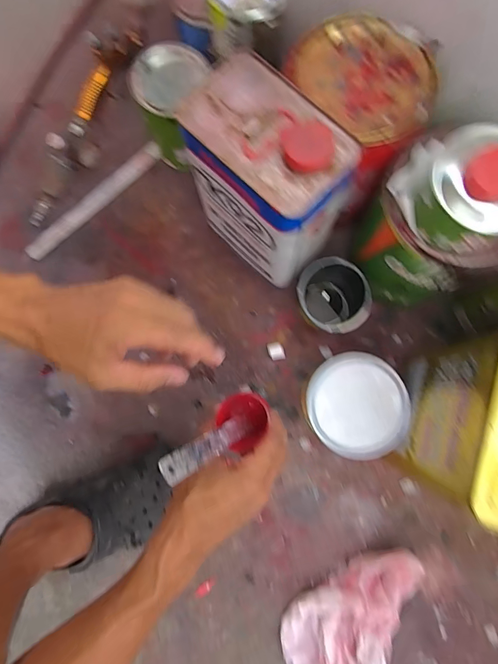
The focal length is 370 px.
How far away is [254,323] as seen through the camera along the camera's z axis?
581 millimetres

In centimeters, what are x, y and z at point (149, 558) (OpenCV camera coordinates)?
(-8.6, 19.5, 32.1)

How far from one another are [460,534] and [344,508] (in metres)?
0.17

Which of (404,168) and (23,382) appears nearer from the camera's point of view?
(404,168)

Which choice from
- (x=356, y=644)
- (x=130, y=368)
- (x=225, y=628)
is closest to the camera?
(x=130, y=368)

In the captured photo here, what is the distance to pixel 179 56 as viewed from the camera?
1.671 ft

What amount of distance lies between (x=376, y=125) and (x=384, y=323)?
277mm

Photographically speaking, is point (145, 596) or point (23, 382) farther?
point (23, 382)

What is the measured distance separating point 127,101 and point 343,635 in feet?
2.82

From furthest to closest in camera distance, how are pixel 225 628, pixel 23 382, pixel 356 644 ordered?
1. pixel 23 382
2. pixel 225 628
3. pixel 356 644

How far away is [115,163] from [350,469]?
616mm

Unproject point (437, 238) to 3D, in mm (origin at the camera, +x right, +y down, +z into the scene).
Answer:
(197, -98, 389)

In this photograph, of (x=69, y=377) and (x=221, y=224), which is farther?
(x=69, y=377)

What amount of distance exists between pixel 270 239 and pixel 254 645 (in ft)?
1.75

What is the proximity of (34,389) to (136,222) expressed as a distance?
310 millimetres

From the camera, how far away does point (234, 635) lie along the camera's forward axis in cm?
50.7

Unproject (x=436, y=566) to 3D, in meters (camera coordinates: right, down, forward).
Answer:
(0.262, 0.327, 0.525)

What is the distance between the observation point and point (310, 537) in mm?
528

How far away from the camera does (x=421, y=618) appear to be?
1.698ft

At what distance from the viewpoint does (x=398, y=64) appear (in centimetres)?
41.6

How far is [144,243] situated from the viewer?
614 millimetres

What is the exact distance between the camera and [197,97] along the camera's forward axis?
0.37 metres

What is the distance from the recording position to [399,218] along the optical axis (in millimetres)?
395
